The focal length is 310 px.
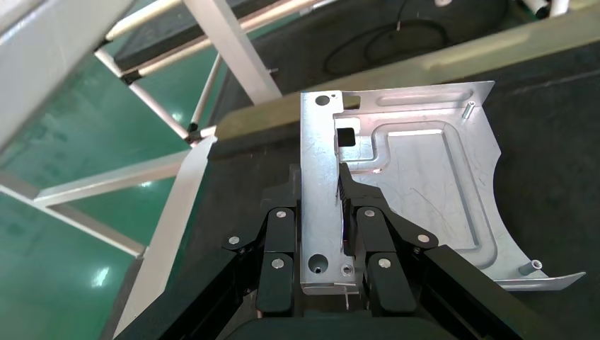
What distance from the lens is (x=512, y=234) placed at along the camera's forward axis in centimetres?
16.2

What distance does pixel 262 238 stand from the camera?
4.60 inches

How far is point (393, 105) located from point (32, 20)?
20.5cm

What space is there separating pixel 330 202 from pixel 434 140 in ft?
0.296

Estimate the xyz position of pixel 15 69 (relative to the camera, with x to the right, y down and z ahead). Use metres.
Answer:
(-0.133, -0.049, 0.142)

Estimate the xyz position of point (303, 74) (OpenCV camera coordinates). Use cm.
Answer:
(0.8, -34.6, 106.7)

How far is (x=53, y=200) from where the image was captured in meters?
0.717

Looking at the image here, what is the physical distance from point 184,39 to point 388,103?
0.666 meters

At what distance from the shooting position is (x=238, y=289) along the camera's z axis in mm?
105

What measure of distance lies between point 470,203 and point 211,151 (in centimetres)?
23.7

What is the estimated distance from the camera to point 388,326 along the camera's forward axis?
0.068m

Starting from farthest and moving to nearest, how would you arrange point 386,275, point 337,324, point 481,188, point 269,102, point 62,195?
point 62,195
point 269,102
point 481,188
point 386,275
point 337,324

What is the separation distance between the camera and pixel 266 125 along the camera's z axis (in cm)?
29.8

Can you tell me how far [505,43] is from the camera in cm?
24.2

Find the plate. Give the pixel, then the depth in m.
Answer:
[417,176], 0.184 m

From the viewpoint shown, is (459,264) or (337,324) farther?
(459,264)

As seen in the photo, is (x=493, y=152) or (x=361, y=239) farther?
(x=493, y=152)

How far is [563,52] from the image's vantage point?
0.704ft
